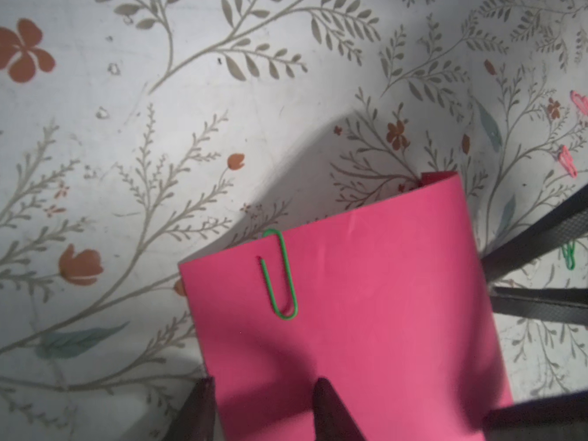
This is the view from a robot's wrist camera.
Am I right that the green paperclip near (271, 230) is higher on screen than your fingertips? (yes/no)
Yes

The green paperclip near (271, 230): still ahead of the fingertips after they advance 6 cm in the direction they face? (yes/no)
No

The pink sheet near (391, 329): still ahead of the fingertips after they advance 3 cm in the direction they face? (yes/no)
No

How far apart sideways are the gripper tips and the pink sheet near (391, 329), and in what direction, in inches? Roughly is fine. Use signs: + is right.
2

